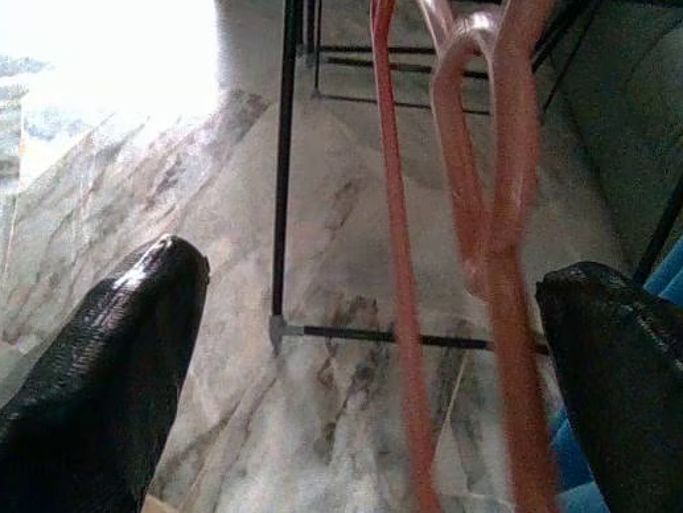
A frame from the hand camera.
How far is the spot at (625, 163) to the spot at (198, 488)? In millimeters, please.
Straight line: 867 millimeters.
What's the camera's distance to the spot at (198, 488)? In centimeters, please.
Close to 70.1 centimeters.
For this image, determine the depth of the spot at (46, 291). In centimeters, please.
85.5 centimeters or so.
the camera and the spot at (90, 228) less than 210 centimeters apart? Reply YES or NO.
YES.
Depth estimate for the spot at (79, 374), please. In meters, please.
Roughly 0.060 meters.
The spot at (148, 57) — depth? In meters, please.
The camera is 1.238 meters from the spot at (148, 57).
